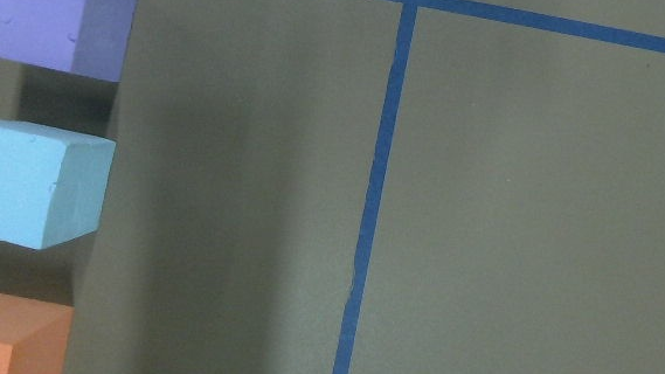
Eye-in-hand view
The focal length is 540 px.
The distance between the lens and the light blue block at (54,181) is 28.7 cm.
